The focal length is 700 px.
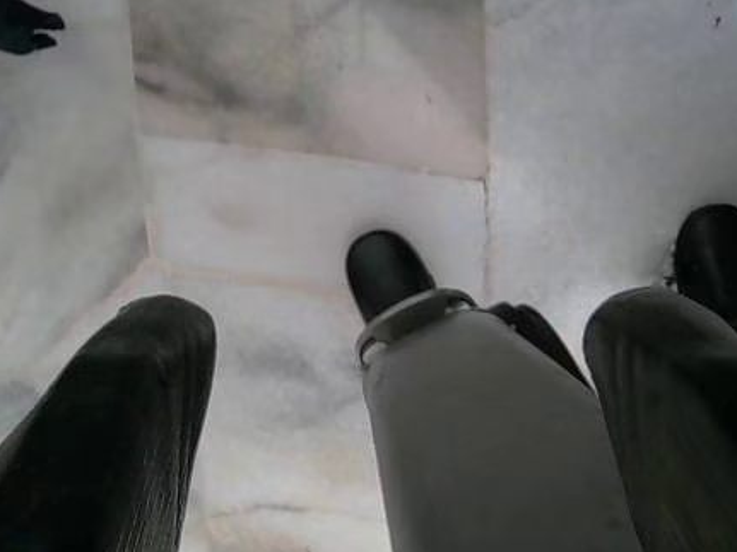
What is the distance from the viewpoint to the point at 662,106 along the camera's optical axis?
0.617 meters

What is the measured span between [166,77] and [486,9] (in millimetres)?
290

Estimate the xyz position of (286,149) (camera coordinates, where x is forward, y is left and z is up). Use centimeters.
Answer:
(63.0, 7.3, 11.4)

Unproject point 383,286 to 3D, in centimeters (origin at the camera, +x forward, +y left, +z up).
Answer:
(60.4, -1.4, -0.9)

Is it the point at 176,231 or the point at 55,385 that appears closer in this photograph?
the point at 55,385

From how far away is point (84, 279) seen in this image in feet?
2.145

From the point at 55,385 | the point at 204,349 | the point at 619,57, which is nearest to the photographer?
the point at 55,385

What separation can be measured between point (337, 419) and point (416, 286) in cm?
15.6

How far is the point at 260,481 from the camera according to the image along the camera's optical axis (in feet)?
2.208

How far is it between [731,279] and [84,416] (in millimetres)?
646

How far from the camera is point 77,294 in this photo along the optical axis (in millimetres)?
656

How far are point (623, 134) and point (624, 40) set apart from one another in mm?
81

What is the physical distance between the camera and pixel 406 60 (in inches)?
24.33

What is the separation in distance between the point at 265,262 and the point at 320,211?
6.9 centimetres

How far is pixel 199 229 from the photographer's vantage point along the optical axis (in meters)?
0.642

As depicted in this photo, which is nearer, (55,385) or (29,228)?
(55,385)

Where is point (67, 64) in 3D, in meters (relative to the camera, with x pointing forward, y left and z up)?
(0.630, 0.274, 0.193)

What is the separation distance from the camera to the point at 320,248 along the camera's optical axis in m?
0.640

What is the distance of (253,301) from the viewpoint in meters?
0.648

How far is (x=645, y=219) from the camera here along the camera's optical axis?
629mm

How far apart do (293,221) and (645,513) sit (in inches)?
22.20

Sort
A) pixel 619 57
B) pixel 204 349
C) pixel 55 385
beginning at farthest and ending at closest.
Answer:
1. pixel 619 57
2. pixel 204 349
3. pixel 55 385
